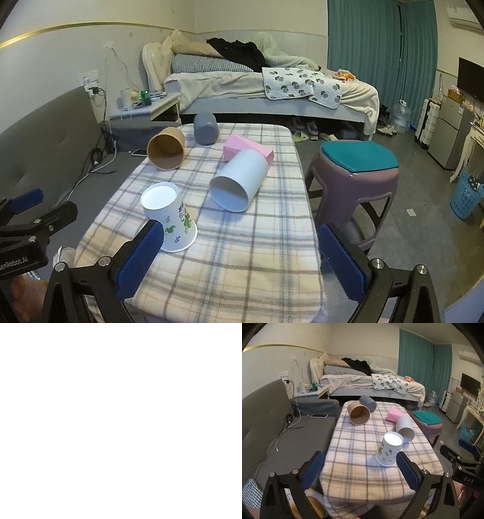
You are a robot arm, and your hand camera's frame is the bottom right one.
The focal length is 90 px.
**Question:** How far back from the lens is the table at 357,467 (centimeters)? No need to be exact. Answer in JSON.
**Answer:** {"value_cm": 24}

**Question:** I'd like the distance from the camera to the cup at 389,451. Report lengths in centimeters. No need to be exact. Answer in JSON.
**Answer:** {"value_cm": 21}

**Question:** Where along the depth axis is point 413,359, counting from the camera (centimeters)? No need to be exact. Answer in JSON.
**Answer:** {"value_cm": 216}

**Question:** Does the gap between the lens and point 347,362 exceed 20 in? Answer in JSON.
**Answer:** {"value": true}

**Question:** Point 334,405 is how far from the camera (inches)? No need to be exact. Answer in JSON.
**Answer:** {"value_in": 32}

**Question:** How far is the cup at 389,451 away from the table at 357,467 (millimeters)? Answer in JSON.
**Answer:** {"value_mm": 98}

